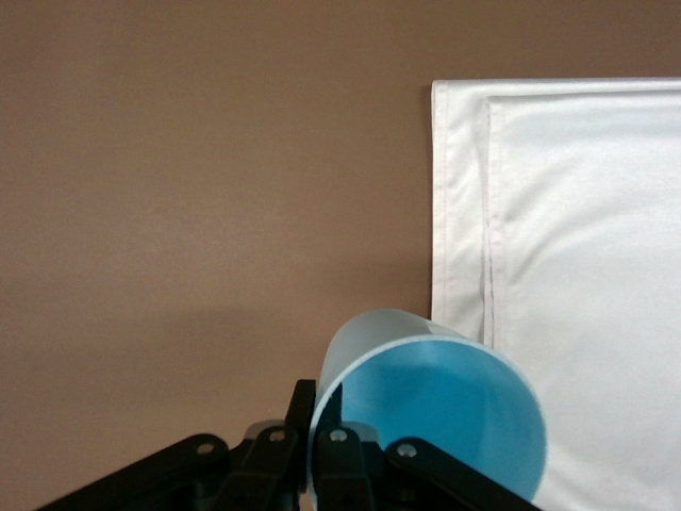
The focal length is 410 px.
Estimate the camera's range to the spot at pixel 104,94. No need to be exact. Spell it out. Three hundred thirty-six millimetres
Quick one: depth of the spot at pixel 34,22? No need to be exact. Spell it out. Three hundred thirty-five millimetres
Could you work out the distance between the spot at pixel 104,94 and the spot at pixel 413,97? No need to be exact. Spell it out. Two hundred fifty-four millimetres
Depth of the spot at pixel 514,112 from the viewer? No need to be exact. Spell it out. Three hundred thirty-six millimetres
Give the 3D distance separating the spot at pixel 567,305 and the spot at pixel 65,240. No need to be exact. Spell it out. Four hundred eighteen millimetres
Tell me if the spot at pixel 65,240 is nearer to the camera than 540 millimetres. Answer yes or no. Yes
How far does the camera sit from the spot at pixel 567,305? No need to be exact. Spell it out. Three hundred forty millimetres
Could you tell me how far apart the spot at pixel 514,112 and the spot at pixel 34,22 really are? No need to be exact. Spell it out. Three hundred ninety-eight millimetres
